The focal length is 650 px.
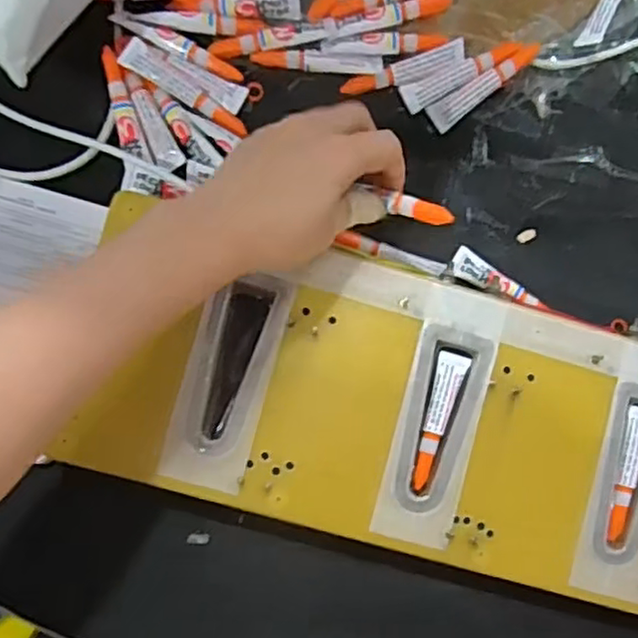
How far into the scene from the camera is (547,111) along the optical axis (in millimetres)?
473

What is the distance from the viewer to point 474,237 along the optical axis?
0.456m

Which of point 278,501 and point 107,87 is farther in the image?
point 107,87

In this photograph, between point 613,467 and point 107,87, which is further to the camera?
point 107,87

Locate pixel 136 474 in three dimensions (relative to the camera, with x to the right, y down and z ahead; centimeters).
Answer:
(-10.8, 9.4, 38.9)

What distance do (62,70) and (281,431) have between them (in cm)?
27.6

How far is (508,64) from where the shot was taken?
462 millimetres

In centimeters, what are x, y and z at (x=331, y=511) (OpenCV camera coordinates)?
(0.8, 11.7, 38.5)

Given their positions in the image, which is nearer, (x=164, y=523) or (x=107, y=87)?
(x=164, y=523)

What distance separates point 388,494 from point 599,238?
0.791 ft

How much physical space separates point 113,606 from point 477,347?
0.283m

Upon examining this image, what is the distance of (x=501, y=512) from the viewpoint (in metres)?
0.386

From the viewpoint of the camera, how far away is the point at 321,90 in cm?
47.2

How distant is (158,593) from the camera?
407 mm

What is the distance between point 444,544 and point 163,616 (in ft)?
0.607

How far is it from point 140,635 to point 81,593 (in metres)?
0.046

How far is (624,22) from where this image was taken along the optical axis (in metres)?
0.478

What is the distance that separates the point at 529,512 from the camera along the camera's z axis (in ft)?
1.268

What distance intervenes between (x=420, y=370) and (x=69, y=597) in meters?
0.263

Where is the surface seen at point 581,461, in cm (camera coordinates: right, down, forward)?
(16.7, 9.1, 39.3)

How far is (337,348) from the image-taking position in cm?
40.4
